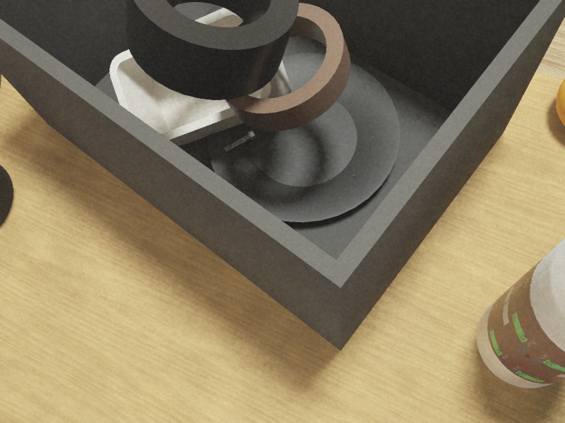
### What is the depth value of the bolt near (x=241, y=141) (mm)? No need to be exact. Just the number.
556

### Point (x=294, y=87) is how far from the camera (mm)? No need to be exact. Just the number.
582

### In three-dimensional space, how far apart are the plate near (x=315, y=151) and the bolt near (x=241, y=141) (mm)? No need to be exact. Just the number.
72

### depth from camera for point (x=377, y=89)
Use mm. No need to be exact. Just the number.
563

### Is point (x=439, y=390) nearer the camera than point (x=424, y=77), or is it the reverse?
point (x=439, y=390)

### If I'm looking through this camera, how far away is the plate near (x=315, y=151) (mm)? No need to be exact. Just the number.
556

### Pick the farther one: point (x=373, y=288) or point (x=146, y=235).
point (x=146, y=235)

